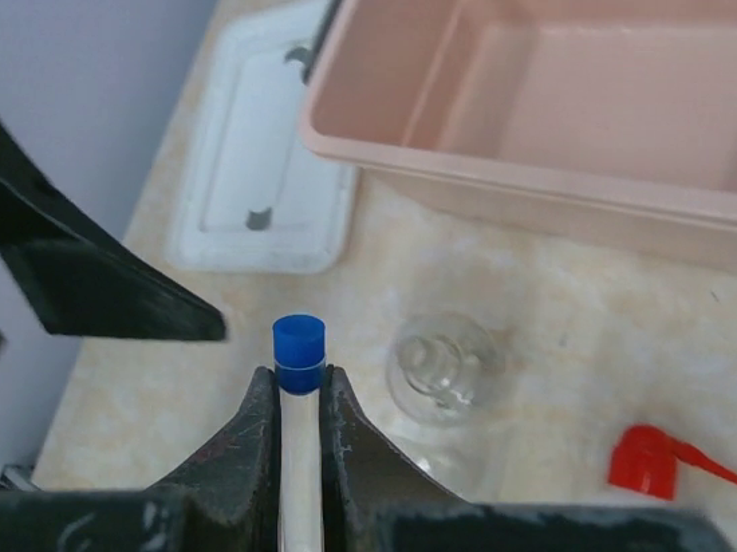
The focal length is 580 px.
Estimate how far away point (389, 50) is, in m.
0.409
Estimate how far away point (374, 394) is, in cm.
45.3
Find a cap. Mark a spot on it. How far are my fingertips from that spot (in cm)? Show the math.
Where the fingertips would meet: at (307, 381), depth ~ 14.9 cm
Cap: at (296, 330), depth ~ 13.6 cm
Ahead = object depth - fingertip depth = 13.6 - 14.9 = -1.3 cm
Right of the fingertips ~ -0.2 cm
Down from the fingertips ~ -1.4 cm
Total distance = sqrt(ahead**2 + right**2 + down**2) = sqrt((-1.3)**2 + (-0.2)**2 + (-1.4)**2) = 1.9 cm
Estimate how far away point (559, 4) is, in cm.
43.2
